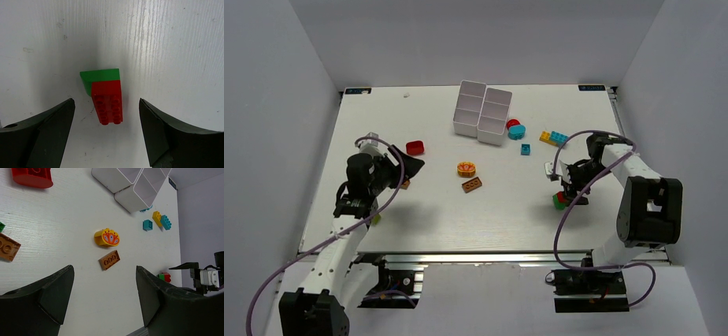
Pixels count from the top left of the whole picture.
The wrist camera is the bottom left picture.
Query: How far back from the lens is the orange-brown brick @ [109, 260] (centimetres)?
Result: 36.8 cm.
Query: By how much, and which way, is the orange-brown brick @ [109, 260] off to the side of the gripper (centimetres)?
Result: 0.4 cm to the right.
